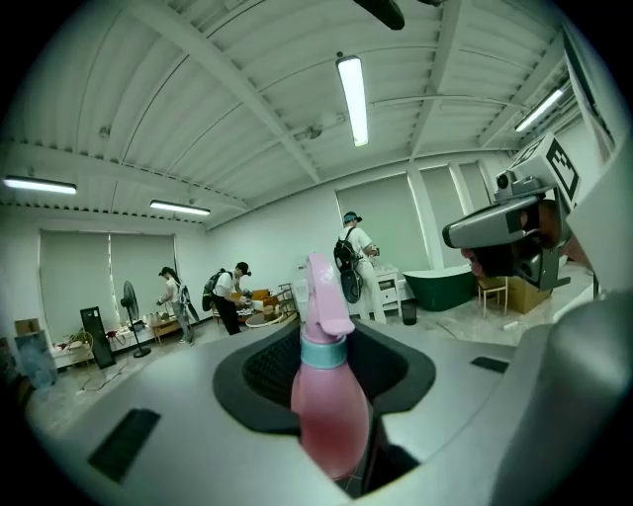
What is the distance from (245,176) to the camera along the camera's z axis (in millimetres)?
2572

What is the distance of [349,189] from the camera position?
321.3 cm

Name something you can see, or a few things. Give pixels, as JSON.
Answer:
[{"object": "spray bottle", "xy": [326, 396]}]

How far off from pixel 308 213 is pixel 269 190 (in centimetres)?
111.8

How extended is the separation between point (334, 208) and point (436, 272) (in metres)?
2.419

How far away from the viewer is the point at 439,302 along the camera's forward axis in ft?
6.584

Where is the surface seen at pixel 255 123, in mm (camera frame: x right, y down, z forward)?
(-797, -1615, 1458)

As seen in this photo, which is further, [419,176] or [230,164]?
[419,176]

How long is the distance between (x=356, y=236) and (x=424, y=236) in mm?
1799

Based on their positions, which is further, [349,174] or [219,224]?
[219,224]

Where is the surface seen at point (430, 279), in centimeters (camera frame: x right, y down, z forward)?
(178.0, 45.8, 203.1)

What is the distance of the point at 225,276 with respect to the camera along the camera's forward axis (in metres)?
2.210

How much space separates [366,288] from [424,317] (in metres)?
1.134

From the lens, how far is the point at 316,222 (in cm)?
333.3

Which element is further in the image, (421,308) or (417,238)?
(417,238)

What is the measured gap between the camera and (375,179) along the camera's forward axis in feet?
9.831

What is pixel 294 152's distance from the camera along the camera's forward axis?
78.69 inches

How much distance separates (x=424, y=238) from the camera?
278.2 cm
